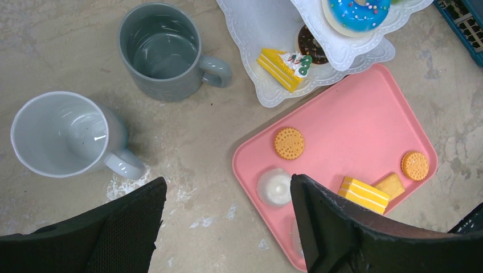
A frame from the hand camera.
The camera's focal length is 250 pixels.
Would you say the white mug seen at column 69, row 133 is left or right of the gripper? left
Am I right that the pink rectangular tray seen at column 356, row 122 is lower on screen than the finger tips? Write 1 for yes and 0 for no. 0
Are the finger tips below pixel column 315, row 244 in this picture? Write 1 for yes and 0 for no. 0
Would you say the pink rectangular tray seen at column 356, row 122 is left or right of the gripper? right
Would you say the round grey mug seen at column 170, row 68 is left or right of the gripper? left
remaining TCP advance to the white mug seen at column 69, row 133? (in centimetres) 13.5 centimetres
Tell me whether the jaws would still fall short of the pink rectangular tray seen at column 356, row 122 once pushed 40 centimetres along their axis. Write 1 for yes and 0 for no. 0
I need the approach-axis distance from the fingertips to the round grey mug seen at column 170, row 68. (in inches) 8.8 inches
